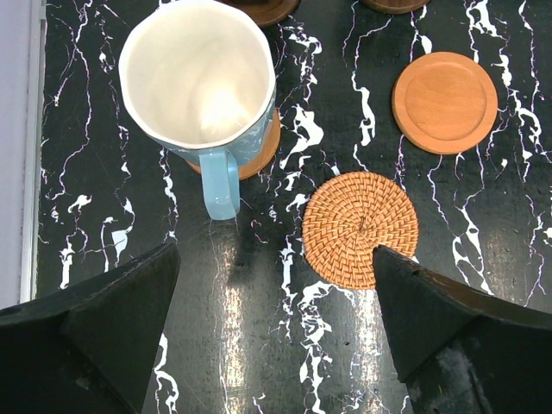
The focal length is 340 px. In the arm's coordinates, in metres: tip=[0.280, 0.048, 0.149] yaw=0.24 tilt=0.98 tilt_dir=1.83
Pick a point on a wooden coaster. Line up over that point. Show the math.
Wooden coaster: at (445, 101)
Spot straight below the gripper: (277, 251)
Gap right in the picture ≈ 0.144 m
Gap up in the picture ≈ 0.130 m
Picture right, in the arm's axes = (cos(yaw), sin(yaw)) = (cos(0.24), sin(0.24)) = (0.971, 0.238)
Picture up, in the arm's axes = (-sin(yaw), cos(yaw)) = (-0.238, 0.971)
Move = gap right × picture right + gap up × picture up = 0.144 × (0.971, 0.238) + 0.130 × (-0.238, 0.971) = (0.109, 0.161) m
Target = tip + move = (0.280, 0.048) + (0.109, 0.161) = (0.389, 0.209) m
Distance to move = √(0.109² + 0.161²) = 0.194 m
Already lined up (within 0.02 m)? 0.194 ≥ 0.02, so no
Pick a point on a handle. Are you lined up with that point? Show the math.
Handle: at (219, 166)
Spot straight below the gripper: (277, 251)
Gap right in the picture ≈ -0.030 m
Gap up in the picture ≈ 0.046 m
Picture right, in the arm's axes = (cos(yaw), sin(yaw)) = (cos(0.24), sin(0.24)) = (0.971, 0.238)
Picture up, in the arm's axes = (-sin(yaw), cos(yaw)) = (-0.238, 0.971)
Move = gap right × picture right + gap up × picture up = -0.030 × (0.971, 0.238) + 0.046 × (-0.238, 0.971) = (-0.040, 0.038) m
Target = tip + move = (0.280, 0.048) + (-0.040, 0.038) = (0.240, 0.086) m
Distance to move = √((-0.040)² + 0.038²) = 0.055 m
Lined up (within 0.02 m)? 0.055 ≥ 0.02, so no
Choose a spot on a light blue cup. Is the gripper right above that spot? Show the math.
Light blue cup: at (198, 79)
Spot straight below the gripper: (277, 251)
Gap right in the picture ≈ -0.052 m
Gap up in the picture ≈ 0.113 m
Picture right, in the arm's axes = (cos(yaw), sin(yaw)) = (cos(0.24), sin(0.24)) = (0.971, 0.238)
Picture up, in the arm's axes = (-sin(yaw), cos(yaw)) = (-0.238, 0.971)
Move = gap right × picture right + gap up × picture up = -0.052 × (0.971, 0.238) + 0.113 × (-0.238, 0.971) = (-0.077, 0.097) m
Target = tip + move = (0.280, 0.048) + (-0.077, 0.097) = (0.203, 0.145) m
Distance to move = √((-0.077)² + 0.097²) = 0.124 m
Lined up (within 0.02 m)? 0.124 ≥ 0.02, so no
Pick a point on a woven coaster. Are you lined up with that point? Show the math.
Woven coaster: at (359, 211)
Spot straight below the gripper: (277, 251)
Gap right in the picture ≈ 0.068 m
Gap up in the picture ≈ 0.034 m
Picture right, in the arm's axes = (cos(yaw), sin(yaw)) = (cos(0.24), sin(0.24)) = (0.971, 0.238)
Picture up, in the arm's axes = (-sin(yaw), cos(yaw)) = (-0.238, 0.971)
Move = gap right × picture right + gap up × picture up = 0.068 × (0.971, 0.238) + 0.034 × (-0.238, 0.971) = (0.058, 0.049) m
Target = tip + move = (0.280, 0.048) + (0.058, 0.049) = (0.338, 0.097) m
Distance to move = √(0.058² + 0.049²) = 0.076 m
Lined up (within 0.02 m)? 0.076 ≥ 0.02, so no
